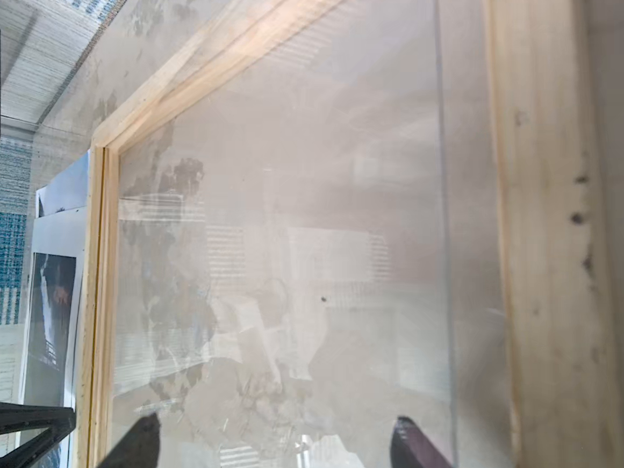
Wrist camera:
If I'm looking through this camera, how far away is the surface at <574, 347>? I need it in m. 0.084 m
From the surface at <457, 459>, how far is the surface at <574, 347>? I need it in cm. 4.6 cm
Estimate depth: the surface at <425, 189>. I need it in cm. 11.9 cm
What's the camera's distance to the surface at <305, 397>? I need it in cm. 14.5 cm
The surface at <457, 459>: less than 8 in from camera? yes
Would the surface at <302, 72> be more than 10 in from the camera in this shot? no
